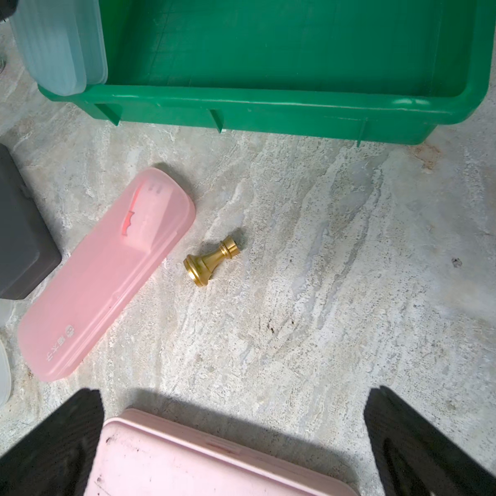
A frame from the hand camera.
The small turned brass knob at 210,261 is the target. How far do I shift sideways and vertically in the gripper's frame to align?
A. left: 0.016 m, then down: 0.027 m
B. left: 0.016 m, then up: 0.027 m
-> A.
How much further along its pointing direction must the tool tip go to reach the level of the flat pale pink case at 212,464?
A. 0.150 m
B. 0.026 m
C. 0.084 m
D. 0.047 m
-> D.
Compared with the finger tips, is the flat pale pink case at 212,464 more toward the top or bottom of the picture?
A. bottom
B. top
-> A.
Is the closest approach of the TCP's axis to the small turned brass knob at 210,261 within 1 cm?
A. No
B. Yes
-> A.
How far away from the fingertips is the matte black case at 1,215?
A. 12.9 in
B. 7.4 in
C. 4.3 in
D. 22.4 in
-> A.
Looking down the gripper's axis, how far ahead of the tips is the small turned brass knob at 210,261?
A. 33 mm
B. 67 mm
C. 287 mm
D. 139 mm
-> D.
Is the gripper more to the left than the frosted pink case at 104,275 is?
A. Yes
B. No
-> B.
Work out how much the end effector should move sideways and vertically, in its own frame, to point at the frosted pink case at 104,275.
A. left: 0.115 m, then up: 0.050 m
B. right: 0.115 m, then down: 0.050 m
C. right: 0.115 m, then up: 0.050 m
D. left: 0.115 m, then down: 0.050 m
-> D.
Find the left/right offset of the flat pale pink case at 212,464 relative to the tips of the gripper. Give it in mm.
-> left: 11 mm
